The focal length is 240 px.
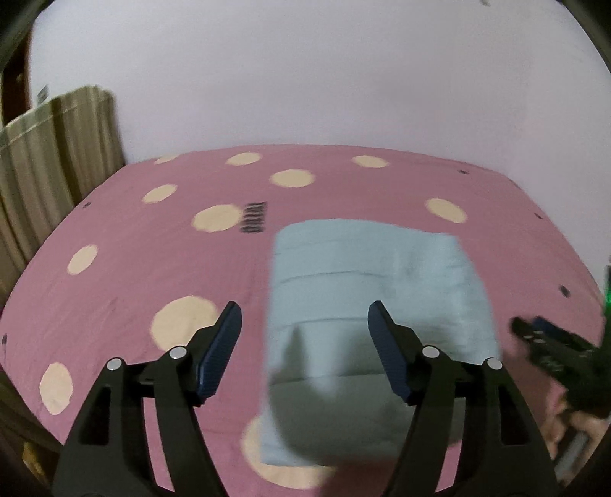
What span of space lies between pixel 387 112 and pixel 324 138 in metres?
0.25

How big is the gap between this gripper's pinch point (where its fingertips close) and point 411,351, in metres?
0.07

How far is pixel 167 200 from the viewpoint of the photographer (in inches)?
19.55

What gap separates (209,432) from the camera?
164mm

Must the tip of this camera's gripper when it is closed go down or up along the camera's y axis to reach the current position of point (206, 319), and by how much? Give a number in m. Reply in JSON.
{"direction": "down", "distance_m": 0.056}

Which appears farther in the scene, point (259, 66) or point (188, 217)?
point (259, 66)

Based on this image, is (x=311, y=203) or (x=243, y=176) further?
(x=243, y=176)

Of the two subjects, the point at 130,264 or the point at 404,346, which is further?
the point at 130,264

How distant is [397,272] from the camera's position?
0.787 feet

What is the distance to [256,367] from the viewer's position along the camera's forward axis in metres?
0.23

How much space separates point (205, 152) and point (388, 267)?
2.499 ft

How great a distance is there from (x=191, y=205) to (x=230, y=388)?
407 mm

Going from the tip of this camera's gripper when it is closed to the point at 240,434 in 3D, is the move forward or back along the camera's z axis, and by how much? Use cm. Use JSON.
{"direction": "forward", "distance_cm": 3.7}

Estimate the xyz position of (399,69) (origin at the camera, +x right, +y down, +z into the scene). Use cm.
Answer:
(31.0, -60.0, 56.4)

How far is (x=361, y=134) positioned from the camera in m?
0.74

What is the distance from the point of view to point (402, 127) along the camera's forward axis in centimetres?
70.3

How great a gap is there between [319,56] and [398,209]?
22.11 inches

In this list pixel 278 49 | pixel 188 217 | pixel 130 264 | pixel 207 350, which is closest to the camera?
pixel 207 350

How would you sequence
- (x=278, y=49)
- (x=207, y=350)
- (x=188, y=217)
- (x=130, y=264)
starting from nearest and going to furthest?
(x=207, y=350) < (x=130, y=264) < (x=188, y=217) < (x=278, y=49)

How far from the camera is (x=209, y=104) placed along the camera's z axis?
668 mm

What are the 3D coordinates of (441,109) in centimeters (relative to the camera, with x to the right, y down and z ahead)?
(49.1, -50.8, 63.3)

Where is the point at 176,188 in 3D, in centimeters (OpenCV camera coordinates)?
(-35.1, -16.1, 54.3)

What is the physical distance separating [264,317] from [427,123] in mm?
834

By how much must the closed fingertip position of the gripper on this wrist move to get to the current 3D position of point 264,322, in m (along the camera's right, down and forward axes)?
(-0.051, 0.056, 0.145)

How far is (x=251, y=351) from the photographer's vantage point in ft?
0.80

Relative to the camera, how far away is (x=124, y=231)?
1.332 feet

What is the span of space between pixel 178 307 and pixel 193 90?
77.0cm
